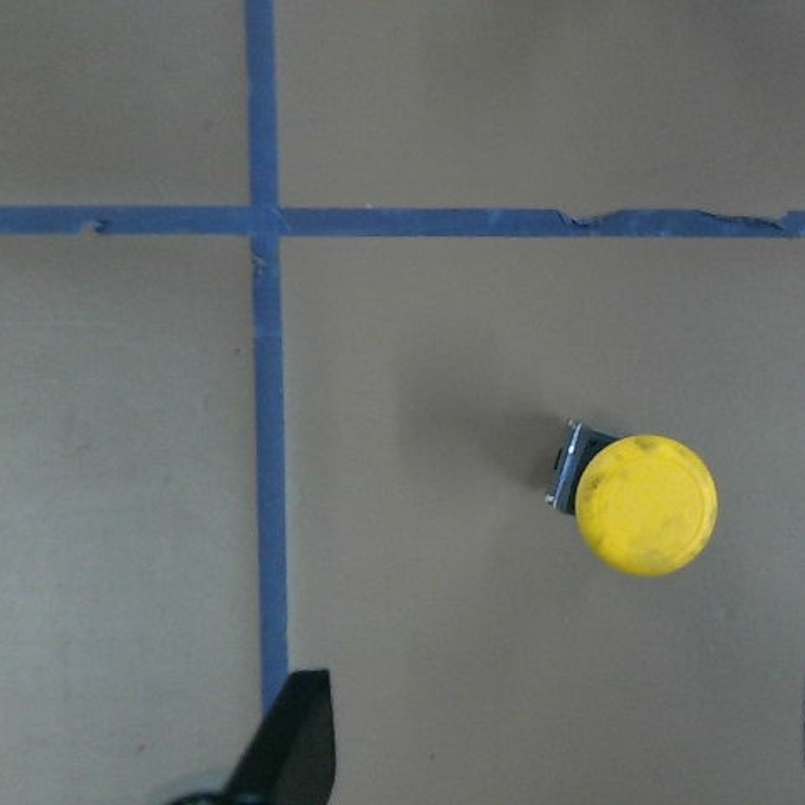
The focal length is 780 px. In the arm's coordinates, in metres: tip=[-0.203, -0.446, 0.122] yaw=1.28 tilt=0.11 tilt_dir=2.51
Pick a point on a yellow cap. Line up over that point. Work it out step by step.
Yellow cap: pixel (646, 503)
Where the gripper would land: (528, 564)
Gap right in the picture ≈ 0.027 m
Gap up in the picture ≈ 0.031 m
Picture right, in the arm's axes = (cos(yaw), sin(yaw)) = (cos(1.28), sin(1.28)) = (0.287, 0.958)
Picture up, in the arm's axes = (-sin(yaw), cos(yaw)) = (-0.958, 0.287)
Move = gap right × picture right + gap up × picture up = 0.027 × (0.287, 0.958) + 0.031 × (-0.958, 0.287) = (-0.022, 0.035) m
Goal = tip + move = (-0.203, -0.446) + (-0.022, 0.035) = (-0.225, -0.411) m
Distance to move = √((-0.022)² + 0.035²) = 0.041 m
Lined up already (within 0.02 m)? 0.041 ≥ 0.02, so no
